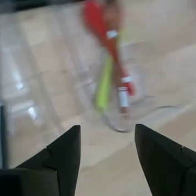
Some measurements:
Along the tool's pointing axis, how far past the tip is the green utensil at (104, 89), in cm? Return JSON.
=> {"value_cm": 21.9}
